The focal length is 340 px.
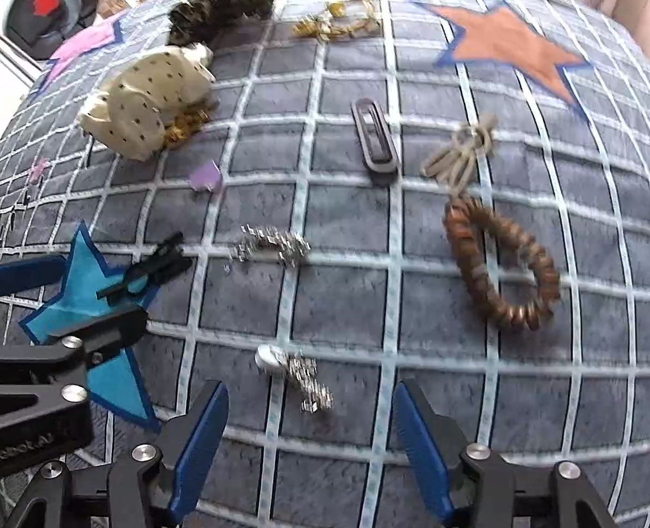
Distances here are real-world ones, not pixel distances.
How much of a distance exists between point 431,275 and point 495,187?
0.06 meters

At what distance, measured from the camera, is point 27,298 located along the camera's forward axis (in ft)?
0.53

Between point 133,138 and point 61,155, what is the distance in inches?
4.53

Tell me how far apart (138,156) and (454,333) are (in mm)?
191

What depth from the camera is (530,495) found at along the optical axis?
0.06 m

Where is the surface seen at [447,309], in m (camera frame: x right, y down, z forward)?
(0.049, 0.017, 0.128)

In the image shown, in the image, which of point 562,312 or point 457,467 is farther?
point 562,312

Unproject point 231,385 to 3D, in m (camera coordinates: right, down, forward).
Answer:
(-0.039, 0.050, 0.129)

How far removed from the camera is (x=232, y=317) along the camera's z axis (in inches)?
5.46

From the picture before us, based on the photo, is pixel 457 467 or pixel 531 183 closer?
pixel 457 467

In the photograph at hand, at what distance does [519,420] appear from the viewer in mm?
109

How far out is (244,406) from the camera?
0.13 metres

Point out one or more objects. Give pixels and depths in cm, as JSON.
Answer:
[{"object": "glittery silver earring", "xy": [298, 375], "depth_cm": 12.6}]

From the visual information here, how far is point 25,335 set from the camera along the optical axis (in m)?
0.15

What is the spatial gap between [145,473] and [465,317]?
0.12m

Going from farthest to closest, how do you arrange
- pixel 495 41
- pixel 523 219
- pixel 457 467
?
pixel 495 41 → pixel 523 219 → pixel 457 467

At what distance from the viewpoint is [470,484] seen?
6.1 cm

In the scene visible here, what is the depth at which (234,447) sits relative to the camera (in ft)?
0.40
